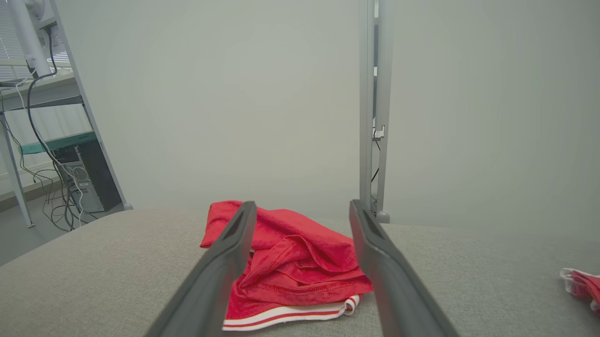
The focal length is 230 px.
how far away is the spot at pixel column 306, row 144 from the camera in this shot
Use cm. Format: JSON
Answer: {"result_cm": 68.5}
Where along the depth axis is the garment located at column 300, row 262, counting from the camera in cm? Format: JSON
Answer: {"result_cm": 27.3}
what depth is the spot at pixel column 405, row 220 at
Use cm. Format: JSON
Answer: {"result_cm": 68.6}
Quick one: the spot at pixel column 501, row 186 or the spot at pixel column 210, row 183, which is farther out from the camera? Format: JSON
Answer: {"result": "spot at pixel column 210, row 183"}
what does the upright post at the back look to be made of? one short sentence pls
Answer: It looks like metal.
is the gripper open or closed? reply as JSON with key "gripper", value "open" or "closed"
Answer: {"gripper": "open"}
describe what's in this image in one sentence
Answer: A crumpled red cloth item with white striped trim lies on a grey surface in front of two dark gripper fingers, with another red and white piece at the right edge and pale panels behind.
